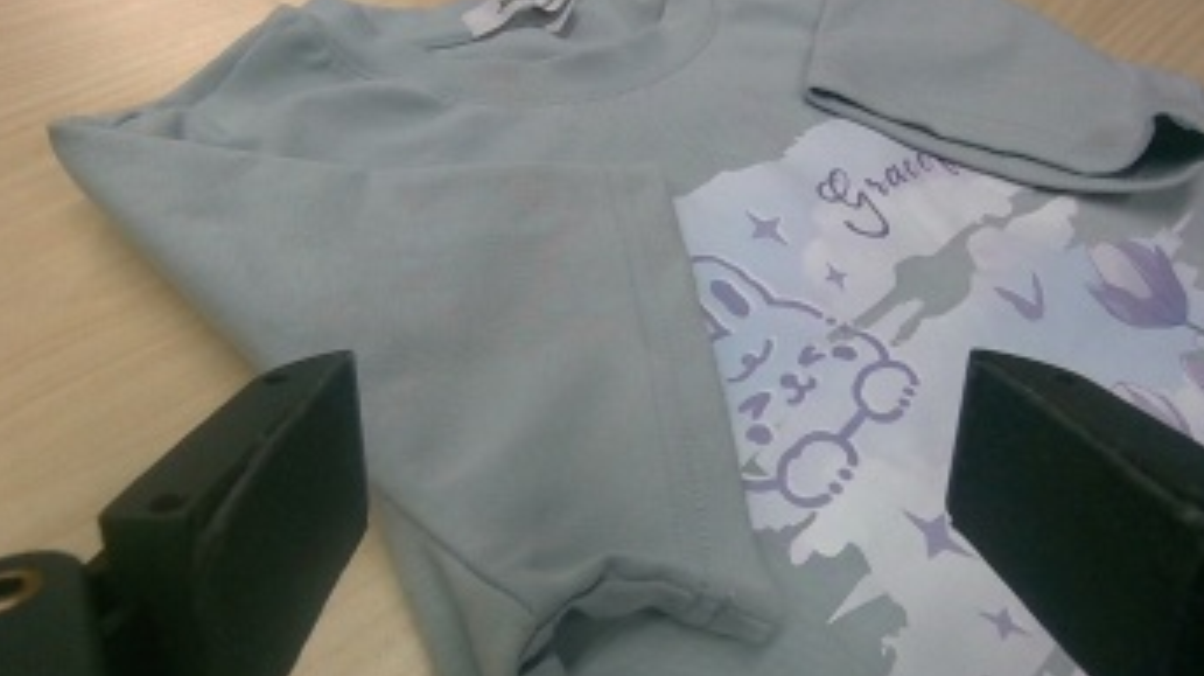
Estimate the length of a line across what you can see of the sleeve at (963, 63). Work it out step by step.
Actual size ≈ 14.0 cm
Opposite edges: (824, 4), (1201, 165)
Size in pixels = sqrt((1201 - 824)^2 + (165 - 4)^2) = 410 px
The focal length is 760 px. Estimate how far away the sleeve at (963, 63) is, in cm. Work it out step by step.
Distance = focal length * actual size / size in pixels = 760 * 14.0 / 410 = 26.0 cm
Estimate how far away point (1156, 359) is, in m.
0.210
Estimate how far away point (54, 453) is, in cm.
16.5
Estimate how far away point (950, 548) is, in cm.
17.0
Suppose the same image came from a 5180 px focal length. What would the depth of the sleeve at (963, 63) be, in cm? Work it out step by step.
Distance = focal length * actual size / size in pixels = 5180 * 14.0 / 410 = 176.9 cm
